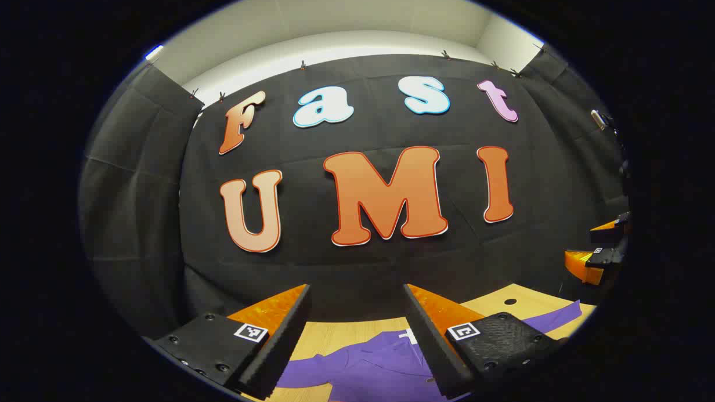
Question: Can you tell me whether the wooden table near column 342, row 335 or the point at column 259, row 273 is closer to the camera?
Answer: Going with the wooden table near column 342, row 335.

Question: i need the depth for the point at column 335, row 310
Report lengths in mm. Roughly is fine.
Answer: I'd estimate 610 millimetres.

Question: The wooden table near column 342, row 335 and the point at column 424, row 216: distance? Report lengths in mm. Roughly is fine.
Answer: The distance is about 584 millimetres.

